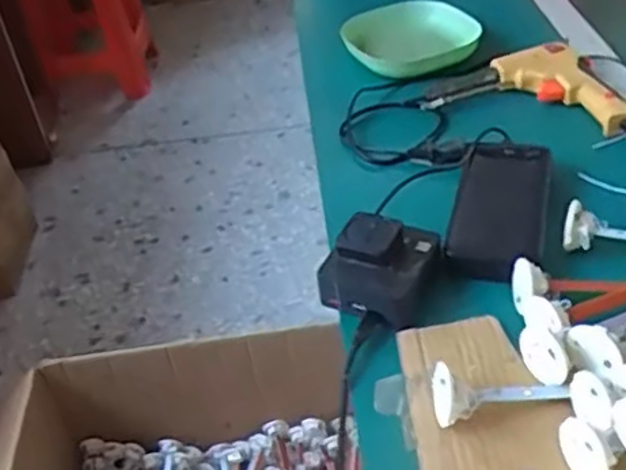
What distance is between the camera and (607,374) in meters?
0.462

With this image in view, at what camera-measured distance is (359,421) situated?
19.61 inches

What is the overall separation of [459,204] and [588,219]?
10.0cm

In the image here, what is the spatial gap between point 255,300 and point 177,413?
1.640 feet

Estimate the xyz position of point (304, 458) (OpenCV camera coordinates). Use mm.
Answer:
(-14, 387, 1306)

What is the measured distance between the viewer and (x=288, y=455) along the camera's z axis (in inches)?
52.08

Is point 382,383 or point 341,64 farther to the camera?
point 341,64

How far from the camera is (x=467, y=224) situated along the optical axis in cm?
59.3

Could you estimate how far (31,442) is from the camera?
4.471 feet

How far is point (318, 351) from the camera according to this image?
1.226 meters

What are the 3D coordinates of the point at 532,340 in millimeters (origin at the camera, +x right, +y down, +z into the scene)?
(141, 67, 482)

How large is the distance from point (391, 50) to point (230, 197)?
52.82 inches

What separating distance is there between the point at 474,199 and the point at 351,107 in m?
0.232

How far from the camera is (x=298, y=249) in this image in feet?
6.317

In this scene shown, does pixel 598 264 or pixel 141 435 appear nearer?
pixel 598 264

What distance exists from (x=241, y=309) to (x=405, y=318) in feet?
4.100

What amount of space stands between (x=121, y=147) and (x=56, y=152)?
267mm

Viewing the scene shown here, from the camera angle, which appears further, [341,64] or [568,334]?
[341,64]

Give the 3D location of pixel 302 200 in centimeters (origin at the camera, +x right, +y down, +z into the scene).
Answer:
(-3.1, -9.7, 212.4)

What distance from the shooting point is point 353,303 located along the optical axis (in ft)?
1.813

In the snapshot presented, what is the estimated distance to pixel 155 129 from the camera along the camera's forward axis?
285.2 centimetres

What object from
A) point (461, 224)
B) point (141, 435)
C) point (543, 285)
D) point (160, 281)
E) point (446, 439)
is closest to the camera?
point (446, 439)

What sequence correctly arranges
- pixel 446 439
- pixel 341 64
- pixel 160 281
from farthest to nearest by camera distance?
pixel 160 281
pixel 341 64
pixel 446 439
